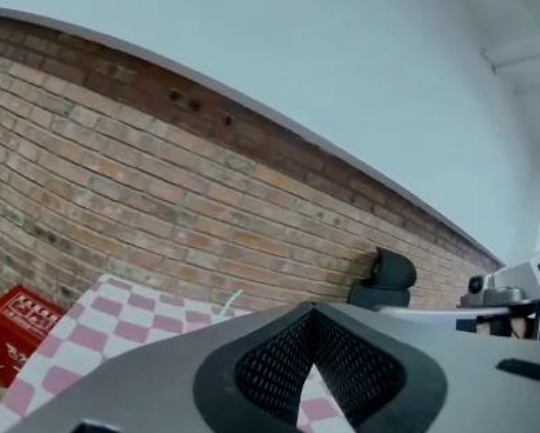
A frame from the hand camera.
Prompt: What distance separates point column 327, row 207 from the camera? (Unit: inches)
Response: 31.4 in

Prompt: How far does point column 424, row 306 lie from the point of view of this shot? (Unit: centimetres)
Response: 111.8 cm

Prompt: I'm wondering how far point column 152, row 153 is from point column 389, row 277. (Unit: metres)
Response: 0.979 m

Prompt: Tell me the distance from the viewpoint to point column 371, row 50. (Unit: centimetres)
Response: 57.4 cm

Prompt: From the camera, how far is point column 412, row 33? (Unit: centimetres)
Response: 59.8 cm

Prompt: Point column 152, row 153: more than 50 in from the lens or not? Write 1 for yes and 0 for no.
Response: 0

